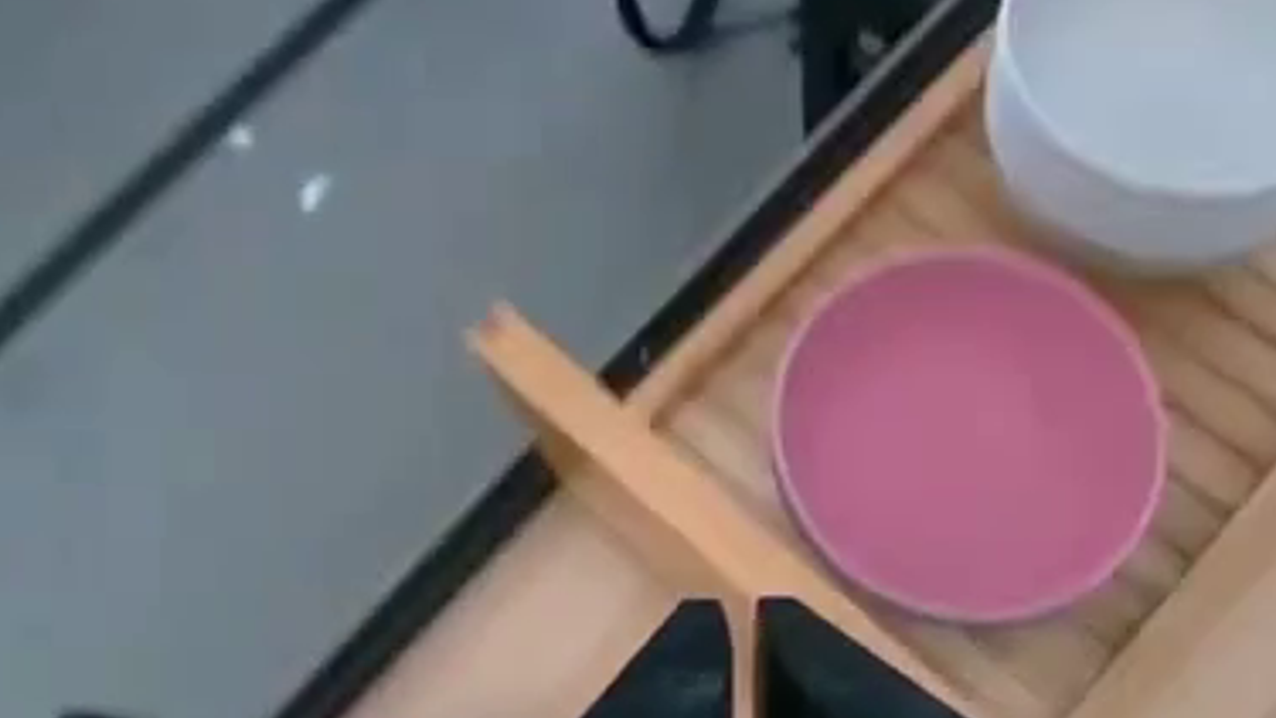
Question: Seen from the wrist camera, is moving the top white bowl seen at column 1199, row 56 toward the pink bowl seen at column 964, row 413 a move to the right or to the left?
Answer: left

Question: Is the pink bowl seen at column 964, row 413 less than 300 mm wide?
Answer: yep

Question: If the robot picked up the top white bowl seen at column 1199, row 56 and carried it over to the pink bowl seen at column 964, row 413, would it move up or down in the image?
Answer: down

